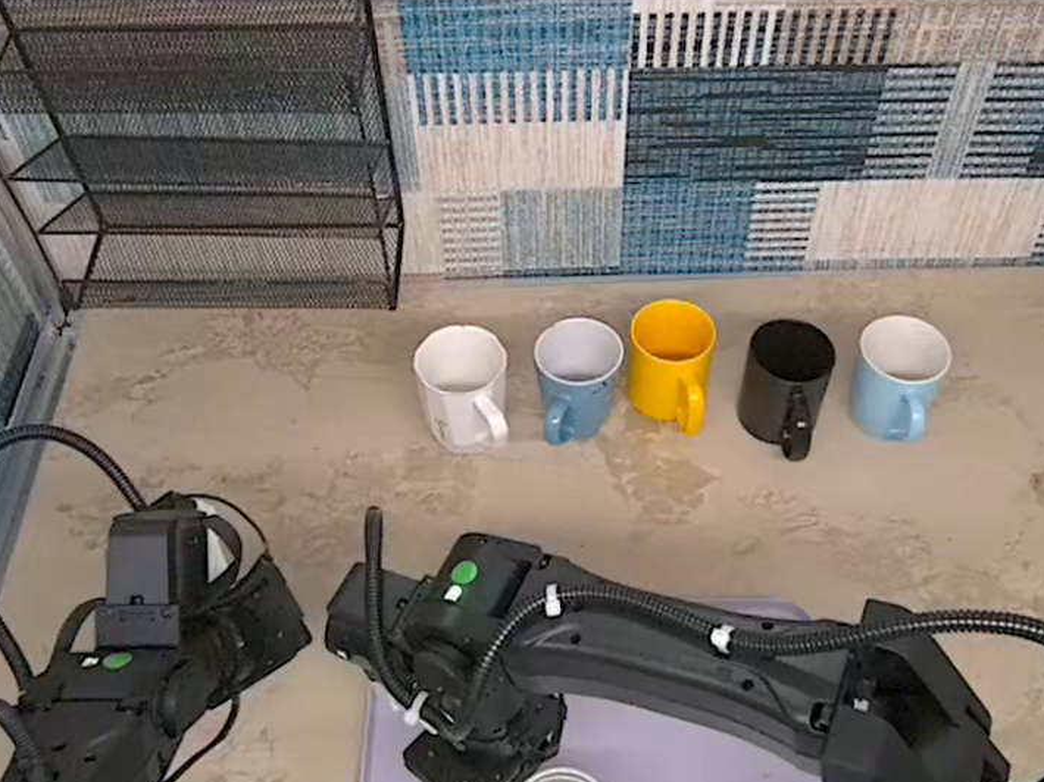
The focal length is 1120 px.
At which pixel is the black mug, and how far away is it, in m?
(785, 372), 1.024 m
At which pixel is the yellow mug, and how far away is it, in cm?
(671, 346), 104.7 cm
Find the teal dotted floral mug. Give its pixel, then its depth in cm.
(578, 357), 107.0 cm
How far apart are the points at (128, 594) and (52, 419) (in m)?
0.552
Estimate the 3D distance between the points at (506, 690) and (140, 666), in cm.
20.3
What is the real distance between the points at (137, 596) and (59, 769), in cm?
14.0
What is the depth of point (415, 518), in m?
1.054
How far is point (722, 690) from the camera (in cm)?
54.5
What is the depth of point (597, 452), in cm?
109.2
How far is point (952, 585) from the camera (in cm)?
100.0
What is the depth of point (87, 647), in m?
0.667
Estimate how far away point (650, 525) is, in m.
1.037
